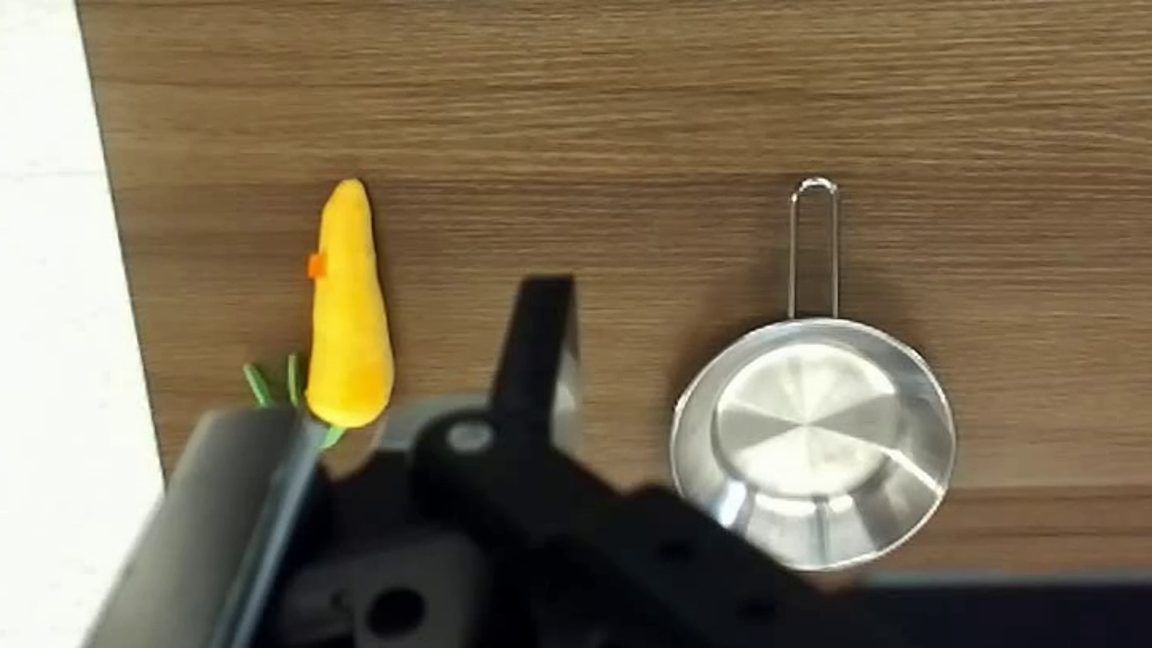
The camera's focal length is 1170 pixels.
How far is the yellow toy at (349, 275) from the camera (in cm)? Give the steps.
Real size: about 10.9 cm
Edges: (349, 181), (349, 426)
Size in the image = 426 - 181 = 245 px
Distance from the camera = focal length * real size / size in the image = 1170 * 10.9 / 245 = 52.1 cm
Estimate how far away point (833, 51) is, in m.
0.516
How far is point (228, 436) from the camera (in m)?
0.112
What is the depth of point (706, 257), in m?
0.553
